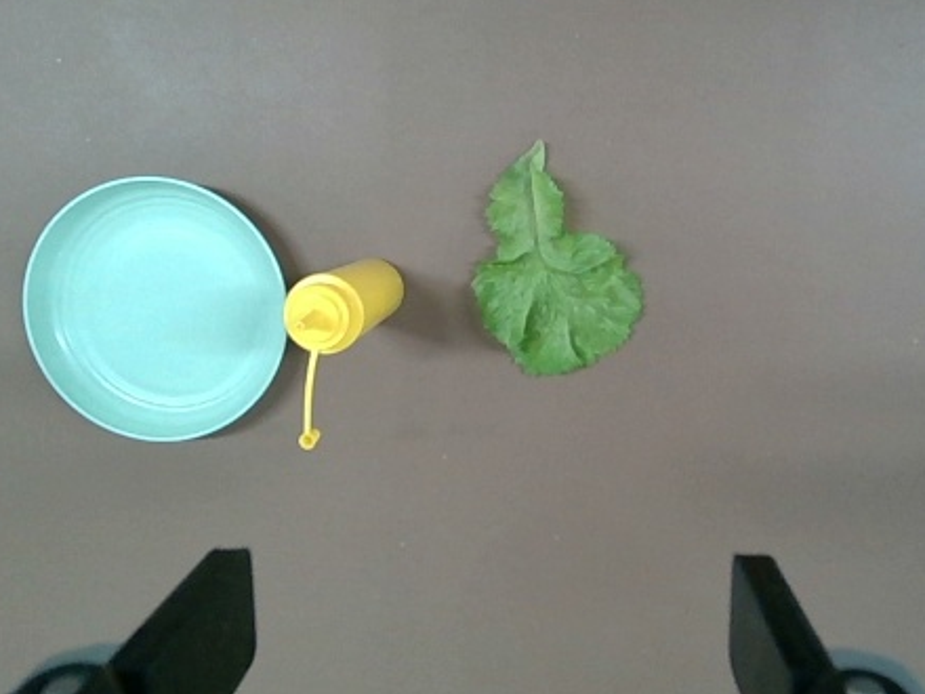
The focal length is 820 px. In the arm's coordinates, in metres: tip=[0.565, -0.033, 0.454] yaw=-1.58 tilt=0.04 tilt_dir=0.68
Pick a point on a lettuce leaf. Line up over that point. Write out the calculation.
Lettuce leaf: pixel (560, 295)
Where the gripper would land: (549, 306)
Gap right in the image ≈ 0.008 m
Gap up in the image ≈ 0.008 m
Image right, in the arm's axes = (cos(yaw), sin(yaw)) = (cos(-1.58), sin(-1.58)) = (-0.009, -1.000)
Image up, in the arm's axes = (-sin(yaw), cos(yaw)) = (1.000, -0.009)
Move = gap right × image right + gap up × image up = 0.008 × (-0.009, -1.000) + 0.008 × (1.000, -0.009) = (0.008, -0.008) m
Goal = tip + move = (0.565, -0.033) + (0.008, -0.008) = (0.573, -0.041) m
Length of the move = √(0.008² + (-0.008)²) = 0.011 m
Lined up before the move (within 0.02 m)? 0.011 < 0.02, so yes
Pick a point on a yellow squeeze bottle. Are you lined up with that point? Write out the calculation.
Yellow squeeze bottle: pixel (331, 305)
Where the gripper would land: (549, 306)
Gap right in the image ≈ -0.121 m
Gap up in the image ≈ 0.018 m
Image right, in the arm's axes = (cos(yaw), sin(yaw)) = (cos(-1.58), sin(-1.58)) = (-0.009, -1.000)
Image up, in the arm's axes = (-sin(yaw), cos(yaw)) = (1.000, -0.009)
Move = gap right × image right + gap up × image up = -0.121 × (-0.009, -1.000) + 0.018 × (1.000, -0.009) = (0.019, 0.121) m
Goal = tip + move = (0.565, -0.033) + (0.019, 0.121) = (0.584, 0.088) m
Length of the move = √(0.019² + 0.121²) = 0.122 m
Lined up (within 0.02 m)? 0.122 ≥ 0.02, so no
